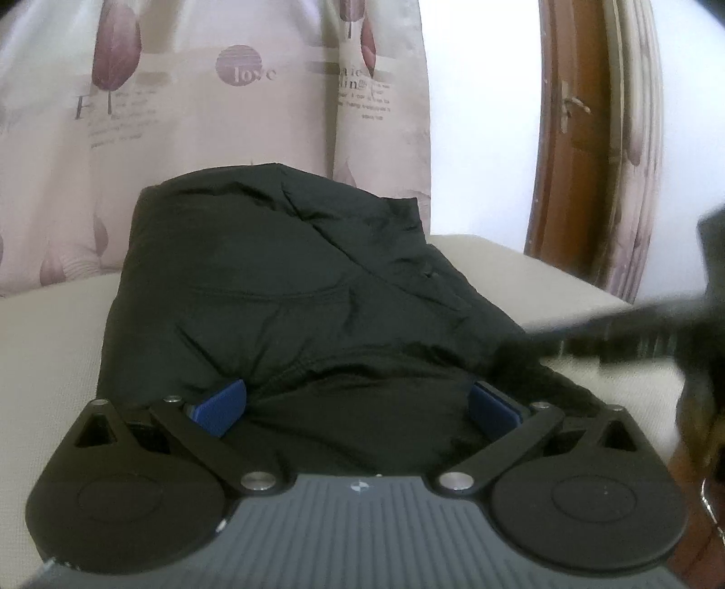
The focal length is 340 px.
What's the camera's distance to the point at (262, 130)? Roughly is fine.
It's about 0.44 m away.
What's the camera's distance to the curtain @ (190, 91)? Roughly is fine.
It's about 0.36 m away.
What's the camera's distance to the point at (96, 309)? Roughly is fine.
It's about 0.37 m away.
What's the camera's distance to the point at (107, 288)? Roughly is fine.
It's about 0.41 m away.
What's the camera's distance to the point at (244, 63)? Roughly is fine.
It's about 0.37 m away.
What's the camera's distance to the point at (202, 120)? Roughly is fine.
It's about 0.39 m away.
